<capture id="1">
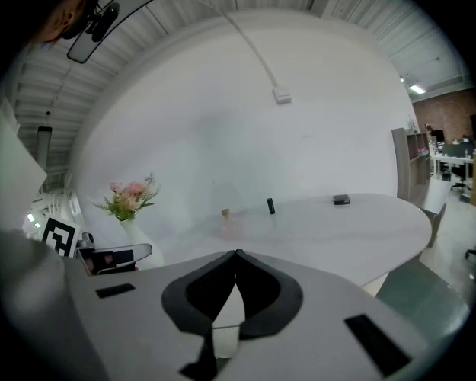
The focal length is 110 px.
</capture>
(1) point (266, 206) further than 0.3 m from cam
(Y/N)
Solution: Y.
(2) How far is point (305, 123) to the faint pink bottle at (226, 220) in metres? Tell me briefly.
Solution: Just about 0.649 m.
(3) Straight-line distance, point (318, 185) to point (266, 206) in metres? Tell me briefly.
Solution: It comes to 0.331 m.
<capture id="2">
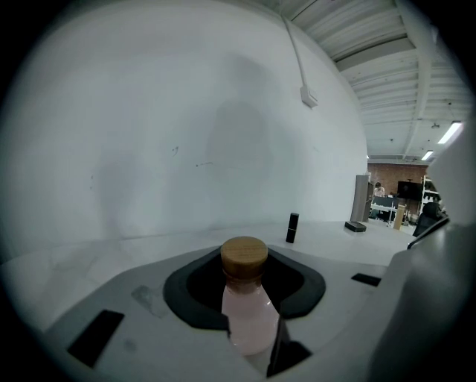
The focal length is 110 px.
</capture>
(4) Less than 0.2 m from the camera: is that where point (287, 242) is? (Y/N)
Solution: N.
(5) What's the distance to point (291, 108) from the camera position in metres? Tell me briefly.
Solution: 0.380 m from the camera.
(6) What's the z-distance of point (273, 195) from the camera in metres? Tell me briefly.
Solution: That's 0.378 m.
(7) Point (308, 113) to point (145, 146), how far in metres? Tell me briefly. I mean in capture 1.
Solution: Roughly 1.060 m in a straight line.
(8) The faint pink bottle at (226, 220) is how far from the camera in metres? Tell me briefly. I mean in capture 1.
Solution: It's roughly 0.408 m from the lens.
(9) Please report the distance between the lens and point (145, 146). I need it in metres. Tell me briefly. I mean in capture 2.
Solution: 0.214 m.
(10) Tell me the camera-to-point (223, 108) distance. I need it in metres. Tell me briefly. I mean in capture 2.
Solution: Roughly 0.280 m from the viewpoint.
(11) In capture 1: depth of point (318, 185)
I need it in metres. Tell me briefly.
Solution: It's 0.578 m away.
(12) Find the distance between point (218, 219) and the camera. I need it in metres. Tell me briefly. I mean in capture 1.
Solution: Its depth is about 0.628 m.
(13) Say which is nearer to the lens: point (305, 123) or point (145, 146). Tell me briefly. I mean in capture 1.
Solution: That would be point (305, 123).
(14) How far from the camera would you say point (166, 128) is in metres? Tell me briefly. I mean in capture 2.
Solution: Point (166, 128) sits about 0.229 m away.
